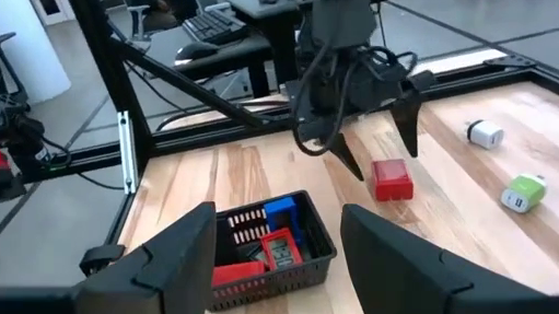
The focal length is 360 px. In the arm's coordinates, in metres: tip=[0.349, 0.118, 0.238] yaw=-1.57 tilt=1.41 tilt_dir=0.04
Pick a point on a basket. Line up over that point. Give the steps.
Basket: at (242, 224)
Going straight down, the gripper lands: below the picture
Offset right in the picture ≈ -0.065 m
Offset up in the picture ≈ 0.252 m
Picture right, in the arm's axes = (cos(yaw), sin(yaw)) = (cos(-1.57), sin(-1.57)) = (0.001, -1.000)
Picture up, in the arm's axes = (-sin(yaw), cos(yaw)) = (1.000, 0.001)
Move = offset right * picture right + offset up * picture up = -0.065 * (0.001, -1.000) + 0.252 * (1.000, 0.001) = (0.252, 0.065) m
Target = tip + move = (0.349, 0.118) + (0.252, 0.065) = (0.601, 0.183) m
Distance to move = sqrt(0.252^2 + 0.065^2) = 0.260 m
Lined up before the move (within 0.02 m)? 0.260 >= 0.02, so no
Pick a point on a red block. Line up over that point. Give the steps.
Red block: at (393, 183)
Going straight down, the gripper lands: below the picture
Offset right in the picture ≈ 0.129 m
Offset up in the picture ≈ 0.288 m
Picture right, in the arm's axes = (cos(yaw), sin(yaw)) = (cos(-1.57), sin(-1.57)) = (0.001, -1.000)
Picture up, in the arm's axes = (-sin(yaw), cos(yaw)) = (1.000, 0.001)
Move = offset right * picture right + offset up * picture up = 0.129 * (0.001, -1.000) + 0.288 * (1.000, 0.001) = (0.288, -0.129) m
Target = tip + move = (0.349, 0.118) + (0.288, -0.129) = (0.637, -0.011) m
Distance to move = sqrt(0.288^2 + (-0.129)^2) = 0.316 m
Lined up before the move (within 0.02 m)? 0.316 >= 0.02, so no
